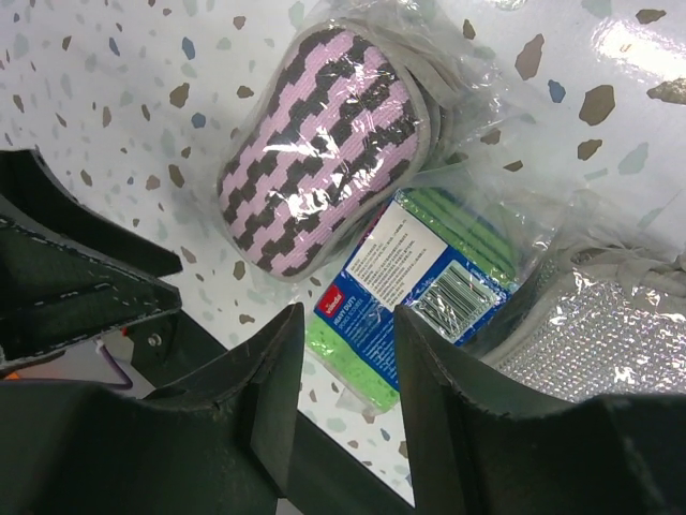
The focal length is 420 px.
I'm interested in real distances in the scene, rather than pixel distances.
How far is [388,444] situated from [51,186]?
0.309 meters

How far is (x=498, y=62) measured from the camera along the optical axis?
220 mm

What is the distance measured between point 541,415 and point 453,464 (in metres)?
0.025

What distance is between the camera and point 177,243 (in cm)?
39.1

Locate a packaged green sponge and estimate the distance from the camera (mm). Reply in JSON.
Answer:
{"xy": [418, 290], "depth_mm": 215}

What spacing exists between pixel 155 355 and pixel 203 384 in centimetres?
43.0

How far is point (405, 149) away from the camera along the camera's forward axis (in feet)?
0.676

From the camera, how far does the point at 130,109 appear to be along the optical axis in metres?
0.363

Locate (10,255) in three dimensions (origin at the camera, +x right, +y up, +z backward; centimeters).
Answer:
(-15.6, 0.4, -19.0)

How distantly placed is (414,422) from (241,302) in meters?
0.298

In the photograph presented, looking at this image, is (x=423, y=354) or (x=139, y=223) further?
(x=139, y=223)

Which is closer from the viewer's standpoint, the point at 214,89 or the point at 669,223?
the point at 669,223

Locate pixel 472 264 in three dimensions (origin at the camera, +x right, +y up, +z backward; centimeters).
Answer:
(5.7, 0.0, -19.8)

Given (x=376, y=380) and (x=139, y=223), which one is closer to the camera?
(x=376, y=380)

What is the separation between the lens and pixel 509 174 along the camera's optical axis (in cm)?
23.5

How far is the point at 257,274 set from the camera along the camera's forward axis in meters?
0.354

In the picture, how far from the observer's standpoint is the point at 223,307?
0.390m

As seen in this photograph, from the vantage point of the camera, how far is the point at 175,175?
0.363 m
